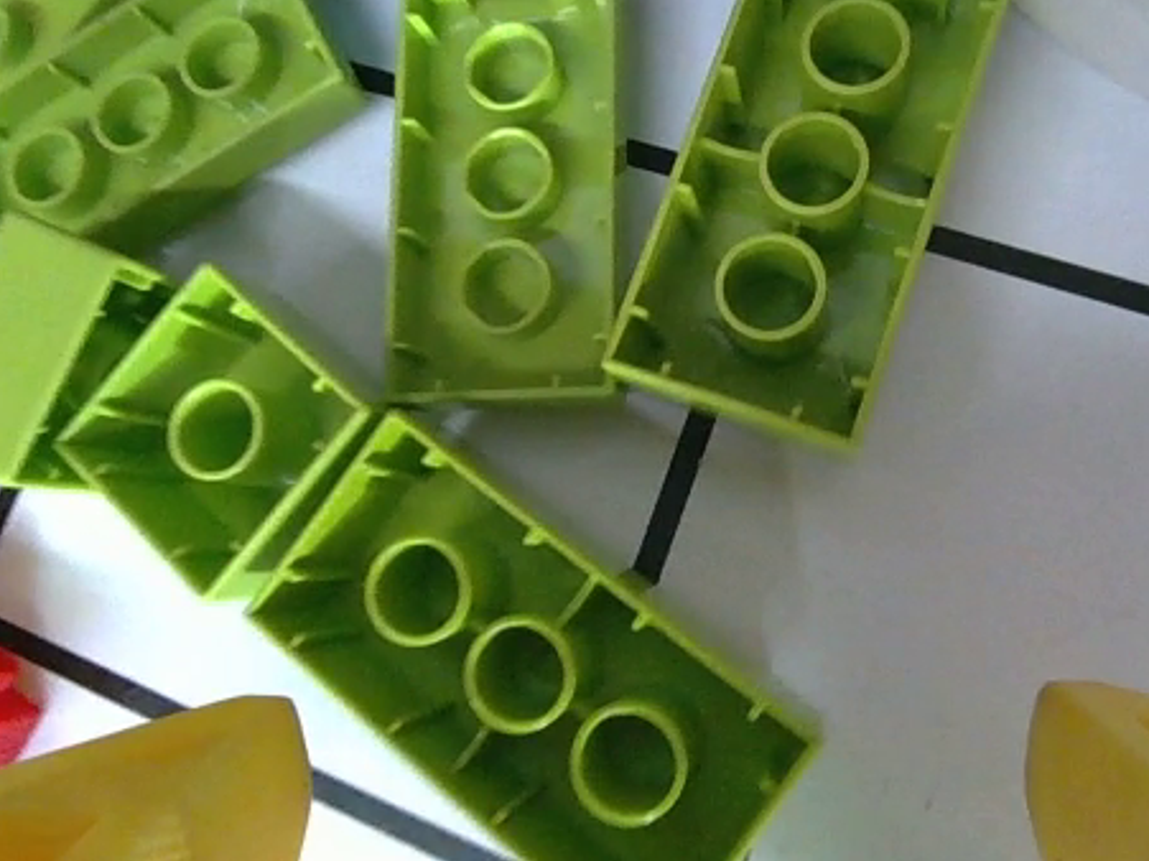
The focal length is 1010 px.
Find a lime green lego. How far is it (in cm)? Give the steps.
Pixel: (788, 235)
Edge pixels: (694, 124), (935, 205)
Size in pixels = √((935 - 694)² + (205 - 124)²) = 254 px
Actual size ≈ 3.1 cm
Distance from the camera = focal length · actual size / size in pixels = 1010 · 3.1 / 254 = 12.3 cm
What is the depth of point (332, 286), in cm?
15.3
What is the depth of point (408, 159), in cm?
13.9
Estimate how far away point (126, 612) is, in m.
0.150
